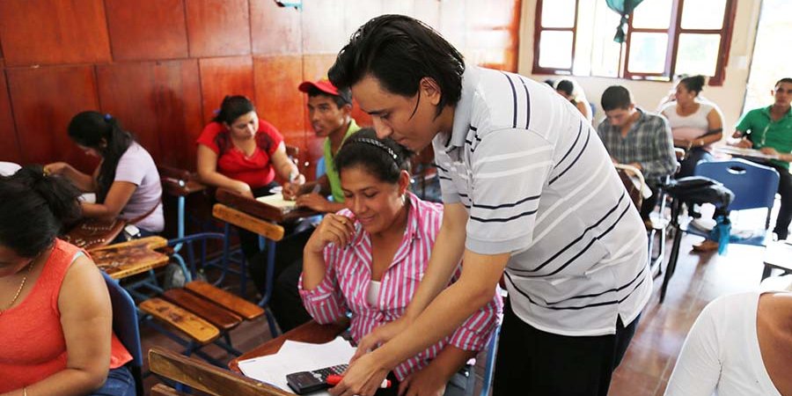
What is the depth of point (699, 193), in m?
3.141
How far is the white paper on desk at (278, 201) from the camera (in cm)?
279.0
